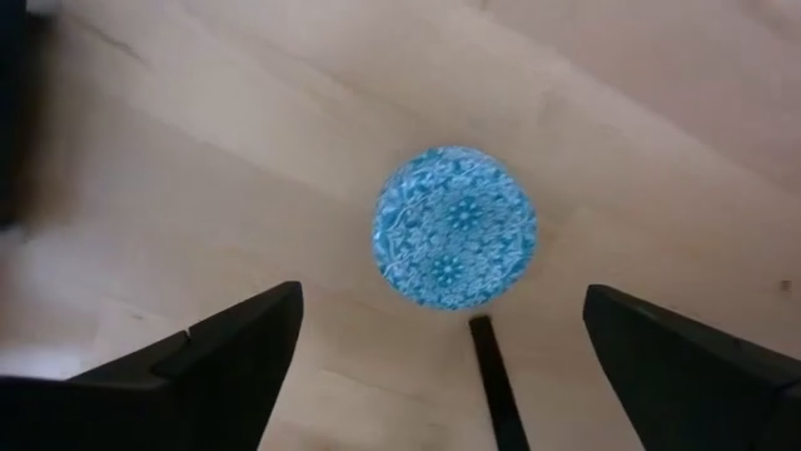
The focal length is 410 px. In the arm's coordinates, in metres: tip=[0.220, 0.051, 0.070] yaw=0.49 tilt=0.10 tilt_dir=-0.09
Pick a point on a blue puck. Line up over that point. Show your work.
Blue puck: at (456, 226)
Spot straight below the gripper: (422, 236)
Gap right in the picture ≈ 0.013 m
Gap up in the picture ≈ 0.003 m
Picture right, in the arm's axes = (cos(yaw), sin(yaw)) = (cos(0.49), sin(0.49)) = (0.882, 0.471)
Picture up, in the arm's axes = (-sin(yaw), cos(yaw)) = (-0.471, 0.882)
Move = gap right × picture right + gap up × picture up = 0.013 × (0.882, 0.471) + 0.003 × (-0.471, 0.882) = (0.010, 0.009) m
Target = tip + move = (0.220, 0.051) + (0.010, 0.009) = (0.230, 0.060) m
Length of the move = √(0.010² + 0.009²) = 0.013 m
Lined up before moving (within 0.02 m)? 0.013 < 0.02, so yes
